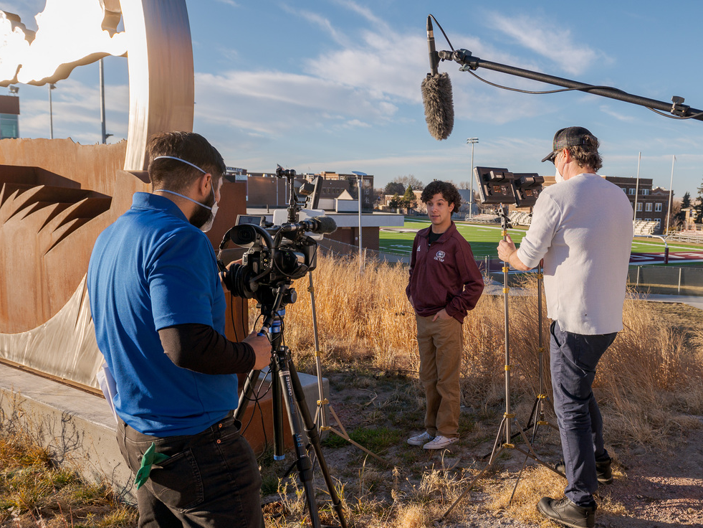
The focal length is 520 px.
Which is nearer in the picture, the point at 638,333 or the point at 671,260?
the point at 638,333

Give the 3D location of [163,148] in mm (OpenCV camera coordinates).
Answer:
(-594, -366, 1637)

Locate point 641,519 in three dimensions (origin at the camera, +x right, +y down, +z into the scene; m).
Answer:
(1.64, 1.44, 2.94)

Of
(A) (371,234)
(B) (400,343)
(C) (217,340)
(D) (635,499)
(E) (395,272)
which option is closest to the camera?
(C) (217,340)

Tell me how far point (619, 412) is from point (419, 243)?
7.18 ft

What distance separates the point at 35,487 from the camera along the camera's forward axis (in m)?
3.23

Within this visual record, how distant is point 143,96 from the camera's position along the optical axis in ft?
12.4

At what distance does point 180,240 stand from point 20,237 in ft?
13.1

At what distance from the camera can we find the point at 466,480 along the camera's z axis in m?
3.42

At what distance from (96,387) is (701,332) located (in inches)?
257

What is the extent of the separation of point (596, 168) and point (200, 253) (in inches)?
86.9

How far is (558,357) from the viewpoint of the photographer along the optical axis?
110 inches

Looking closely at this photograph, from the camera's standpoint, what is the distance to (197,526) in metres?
1.61

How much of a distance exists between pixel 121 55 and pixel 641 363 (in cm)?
525

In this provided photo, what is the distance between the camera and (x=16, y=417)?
154 inches

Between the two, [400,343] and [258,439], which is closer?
[258,439]

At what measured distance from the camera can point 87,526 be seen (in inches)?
114

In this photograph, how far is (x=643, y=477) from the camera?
134 inches

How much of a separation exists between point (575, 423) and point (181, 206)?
89.3 inches

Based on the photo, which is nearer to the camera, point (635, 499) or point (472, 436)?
point (635, 499)

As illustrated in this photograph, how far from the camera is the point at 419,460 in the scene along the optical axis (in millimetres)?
3839

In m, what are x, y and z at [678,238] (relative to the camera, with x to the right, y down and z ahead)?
(44.92, -3.49, 71.66)

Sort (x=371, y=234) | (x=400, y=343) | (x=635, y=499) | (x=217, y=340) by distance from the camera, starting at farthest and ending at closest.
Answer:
(x=371, y=234), (x=400, y=343), (x=635, y=499), (x=217, y=340)
